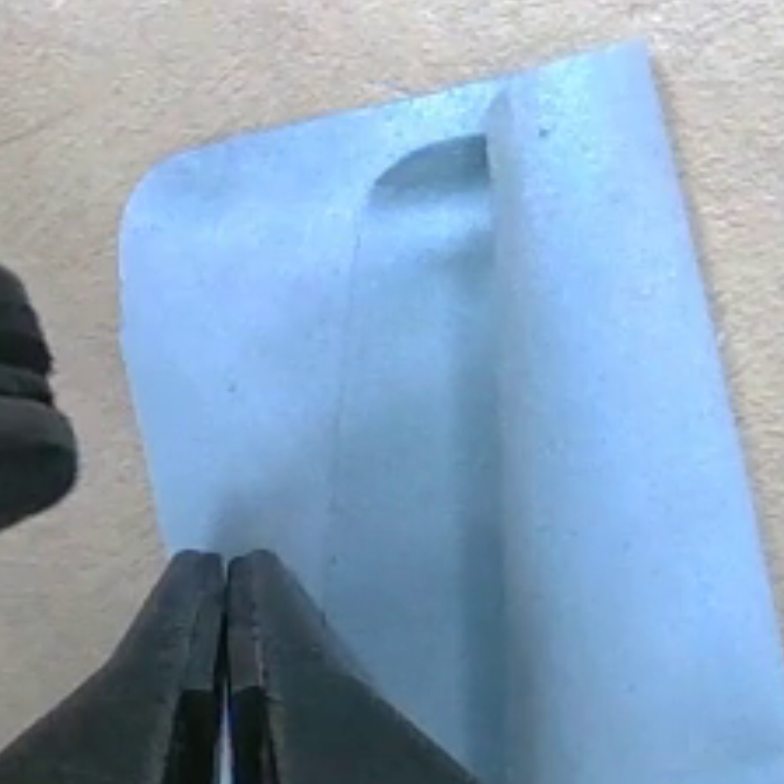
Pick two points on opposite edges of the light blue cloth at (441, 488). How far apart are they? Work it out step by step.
Physical size ≈ 6.2 cm
Edges: (173, 548), (733, 424)
Size in pixels = √((733 - 173)² + (548 - 424)²) = 574 px
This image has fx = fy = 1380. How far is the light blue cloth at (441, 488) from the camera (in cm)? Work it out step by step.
Depth = focal length · physical size / size in pixels = 1380 · 6.2 / 574 = 14.9 cm
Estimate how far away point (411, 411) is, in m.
0.14
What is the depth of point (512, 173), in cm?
13.3
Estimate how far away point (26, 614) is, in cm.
16.7
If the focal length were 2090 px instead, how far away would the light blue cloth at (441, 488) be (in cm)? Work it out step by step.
Depth = focal length · physical size / size in pixels = 2090 · 6.2 / 574 = 22.6 cm
